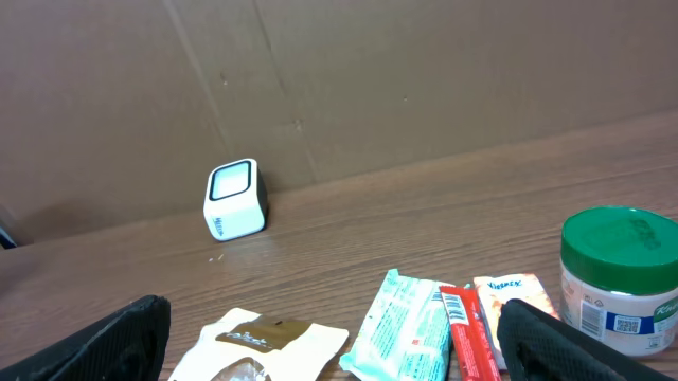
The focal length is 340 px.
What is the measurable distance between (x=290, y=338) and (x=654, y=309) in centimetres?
26.8

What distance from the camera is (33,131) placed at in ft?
2.313

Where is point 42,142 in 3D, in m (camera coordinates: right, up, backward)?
(-0.616, 0.098, -0.715)

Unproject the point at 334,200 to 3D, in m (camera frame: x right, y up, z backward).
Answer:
(-0.003, -0.019, -0.574)

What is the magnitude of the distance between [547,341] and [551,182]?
1.443 feet

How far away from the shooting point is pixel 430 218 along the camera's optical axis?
449 millimetres

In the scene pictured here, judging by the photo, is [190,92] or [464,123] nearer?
[464,123]

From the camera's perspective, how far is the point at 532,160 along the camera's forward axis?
50.6 cm

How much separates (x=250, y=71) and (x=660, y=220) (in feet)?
1.815

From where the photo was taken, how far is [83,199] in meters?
0.774

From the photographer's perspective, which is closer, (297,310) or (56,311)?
(297,310)

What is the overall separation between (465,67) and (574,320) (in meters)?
0.407

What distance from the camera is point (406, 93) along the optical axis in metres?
0.566

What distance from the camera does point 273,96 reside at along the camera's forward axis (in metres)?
0.597

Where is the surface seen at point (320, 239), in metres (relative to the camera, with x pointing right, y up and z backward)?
(-0.022, -0.071, -0.479)

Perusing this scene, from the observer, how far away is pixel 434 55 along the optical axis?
1.746 ft

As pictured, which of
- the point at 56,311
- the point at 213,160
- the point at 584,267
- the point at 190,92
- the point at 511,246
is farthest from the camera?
the point at 213,160

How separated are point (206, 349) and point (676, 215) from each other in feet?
1.555

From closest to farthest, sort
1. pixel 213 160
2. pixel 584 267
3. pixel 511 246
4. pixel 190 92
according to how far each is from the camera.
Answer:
pixel 584 267, pixel 511 246, pixel 190 92, pixel 213 160

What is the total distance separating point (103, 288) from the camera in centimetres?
53.4

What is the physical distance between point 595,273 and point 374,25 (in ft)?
1.456

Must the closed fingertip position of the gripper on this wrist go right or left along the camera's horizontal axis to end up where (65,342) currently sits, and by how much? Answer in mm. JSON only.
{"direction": "left", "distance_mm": 52}

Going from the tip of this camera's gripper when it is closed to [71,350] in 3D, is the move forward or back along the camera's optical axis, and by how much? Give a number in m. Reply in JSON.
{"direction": "back", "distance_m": 0.032}

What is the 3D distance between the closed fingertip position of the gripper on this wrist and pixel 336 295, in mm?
287

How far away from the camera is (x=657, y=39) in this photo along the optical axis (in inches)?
19.15

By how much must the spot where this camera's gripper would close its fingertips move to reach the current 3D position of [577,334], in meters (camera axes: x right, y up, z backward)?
(0.050, 0.005, 0.025)

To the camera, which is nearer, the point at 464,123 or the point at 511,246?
the point at 511,246
